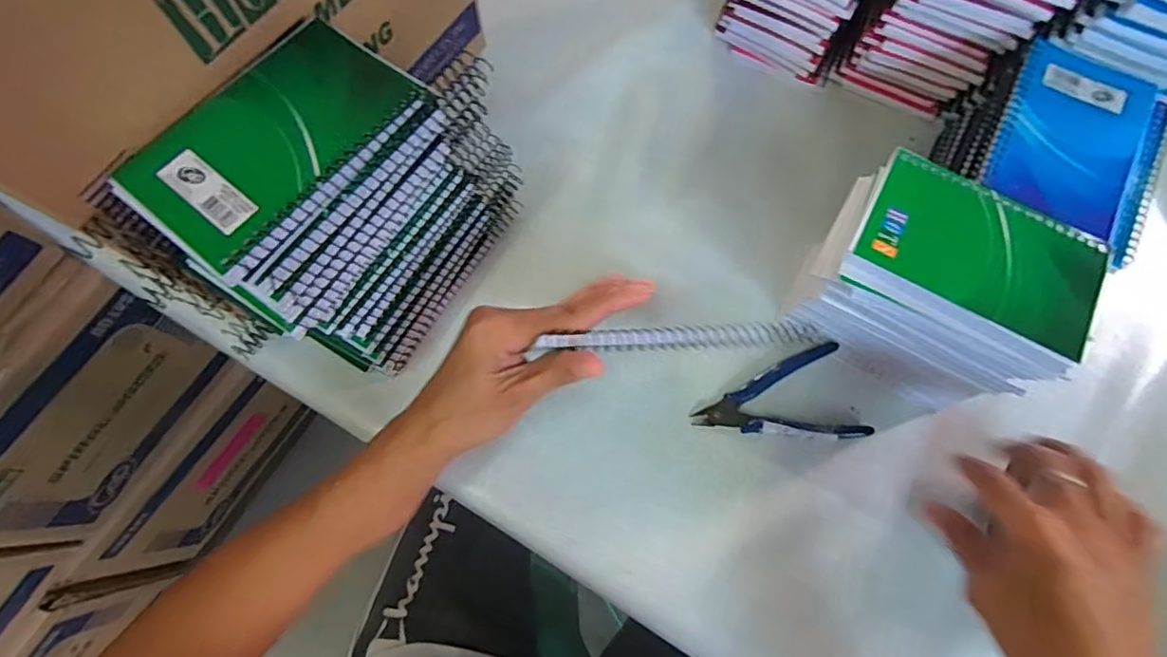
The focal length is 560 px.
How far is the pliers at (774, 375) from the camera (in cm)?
40.5
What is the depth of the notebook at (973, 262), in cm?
32.0
